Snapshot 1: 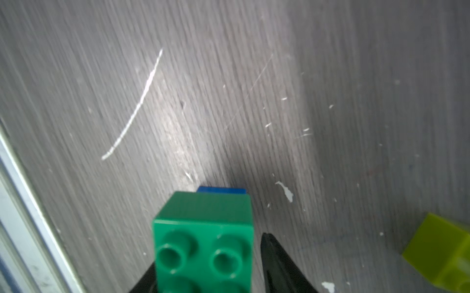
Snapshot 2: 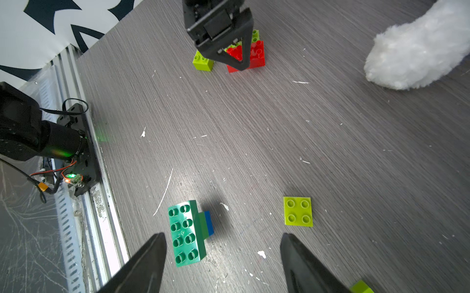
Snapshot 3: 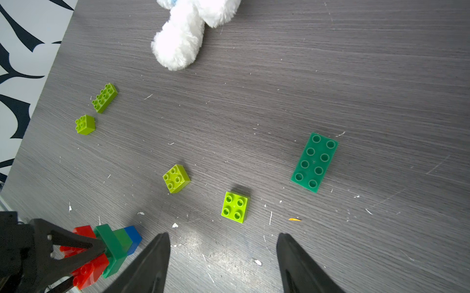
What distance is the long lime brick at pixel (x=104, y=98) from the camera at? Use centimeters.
38.5 cm

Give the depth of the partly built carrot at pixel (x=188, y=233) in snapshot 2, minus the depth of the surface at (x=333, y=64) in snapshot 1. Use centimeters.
10.5 cm

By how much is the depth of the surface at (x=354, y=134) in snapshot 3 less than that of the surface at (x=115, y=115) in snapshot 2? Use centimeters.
15.3 cm

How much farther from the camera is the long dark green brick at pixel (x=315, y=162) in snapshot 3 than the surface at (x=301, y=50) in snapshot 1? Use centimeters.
11.2 cm

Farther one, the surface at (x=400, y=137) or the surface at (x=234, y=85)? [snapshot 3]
the surface at (x=234, y=85)

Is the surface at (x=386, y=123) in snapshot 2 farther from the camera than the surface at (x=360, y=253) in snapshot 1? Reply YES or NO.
YES

